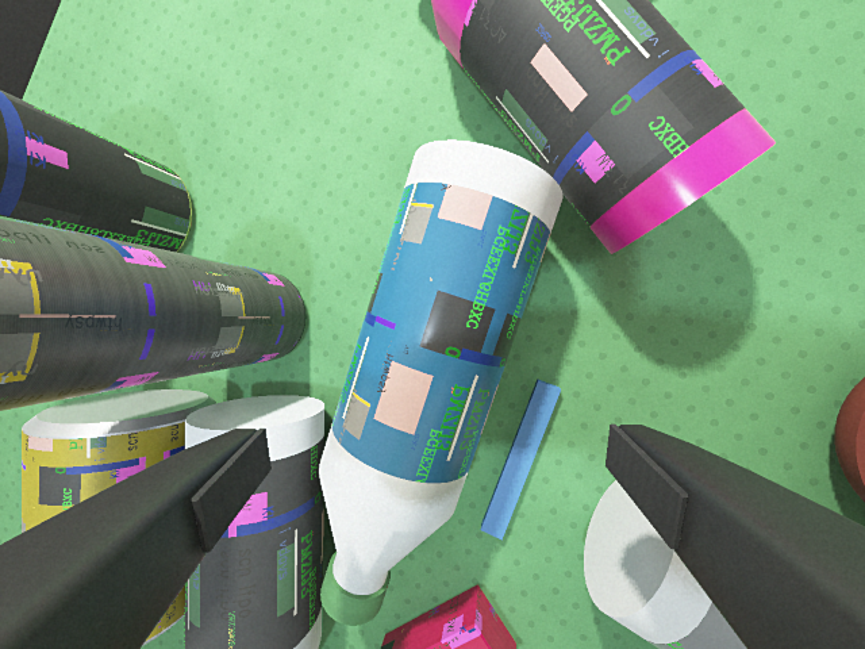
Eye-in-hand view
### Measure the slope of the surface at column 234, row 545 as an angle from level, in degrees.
21 degrees

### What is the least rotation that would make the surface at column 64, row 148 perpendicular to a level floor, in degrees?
0 degrees

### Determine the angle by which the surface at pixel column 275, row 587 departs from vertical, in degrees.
40 degrees

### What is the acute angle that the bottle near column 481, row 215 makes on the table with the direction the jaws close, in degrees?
71 degrees

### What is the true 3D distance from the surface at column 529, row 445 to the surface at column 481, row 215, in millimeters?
117 millimetres

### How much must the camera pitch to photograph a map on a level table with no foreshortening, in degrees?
11 degrees

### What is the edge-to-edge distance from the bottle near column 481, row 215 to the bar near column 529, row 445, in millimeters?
25 millimetres

